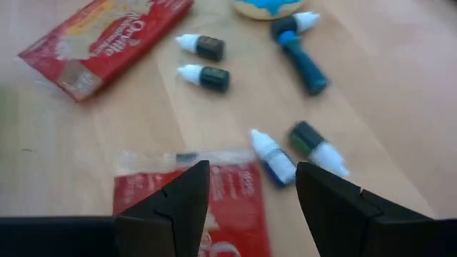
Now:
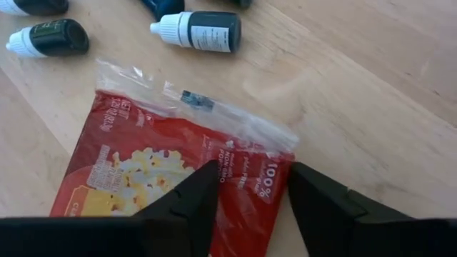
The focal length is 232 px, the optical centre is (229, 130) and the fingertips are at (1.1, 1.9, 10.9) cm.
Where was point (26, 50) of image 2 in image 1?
[192, 78]
